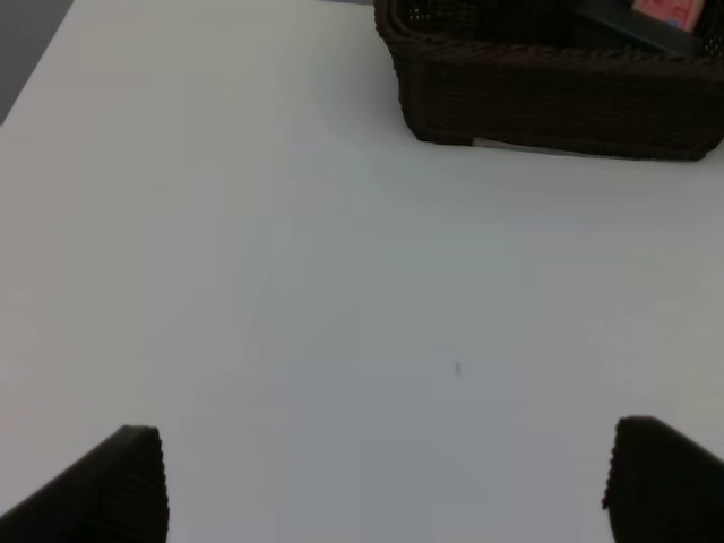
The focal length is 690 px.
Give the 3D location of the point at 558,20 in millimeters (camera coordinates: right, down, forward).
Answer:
(164, -206, 574)

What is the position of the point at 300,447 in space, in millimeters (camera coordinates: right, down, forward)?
(-33, 99, 385)

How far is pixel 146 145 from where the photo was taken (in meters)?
0.51

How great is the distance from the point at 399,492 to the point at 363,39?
15.33 inches

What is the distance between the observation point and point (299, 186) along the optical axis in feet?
1.63

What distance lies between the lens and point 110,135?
1.691 ft

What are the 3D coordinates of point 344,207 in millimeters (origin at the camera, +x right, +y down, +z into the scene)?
(-11, -44, 487)

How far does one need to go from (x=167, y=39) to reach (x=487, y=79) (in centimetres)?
27.9

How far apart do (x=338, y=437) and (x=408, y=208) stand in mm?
177

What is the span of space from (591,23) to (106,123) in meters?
0.38

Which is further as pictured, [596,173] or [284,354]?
[596,173]

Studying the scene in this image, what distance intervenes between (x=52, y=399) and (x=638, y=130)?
433 millimetres

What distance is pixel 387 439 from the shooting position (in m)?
0.39

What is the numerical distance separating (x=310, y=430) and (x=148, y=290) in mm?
140

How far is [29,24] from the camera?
706mm

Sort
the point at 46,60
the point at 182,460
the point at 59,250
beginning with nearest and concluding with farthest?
the point at 182,460 → the point at 59,250 → the point at 46,60

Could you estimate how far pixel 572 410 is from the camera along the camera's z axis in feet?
1.34

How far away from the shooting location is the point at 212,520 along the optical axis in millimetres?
360

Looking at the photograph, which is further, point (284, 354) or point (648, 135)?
point (648, 135)

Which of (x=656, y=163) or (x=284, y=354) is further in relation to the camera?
(x=656, y=163)

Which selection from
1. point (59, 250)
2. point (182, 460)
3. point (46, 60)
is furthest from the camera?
point (46, 60)

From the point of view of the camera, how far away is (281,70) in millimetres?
566

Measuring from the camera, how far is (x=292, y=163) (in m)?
0.51
